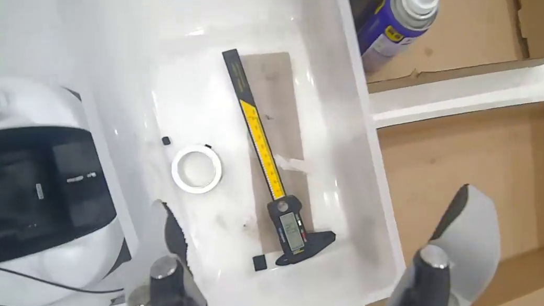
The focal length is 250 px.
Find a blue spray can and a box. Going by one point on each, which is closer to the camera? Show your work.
Blue spray can: pixel (407, 12), depth ~ 18.8 cm
Box: pixel (533, 158), depth ~ 33.9 cm
Comparison: 18.8 < 33.9
Closer to the camera: blue spray can
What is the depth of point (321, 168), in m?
0.29
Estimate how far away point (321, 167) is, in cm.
28.6
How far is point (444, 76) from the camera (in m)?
0.27
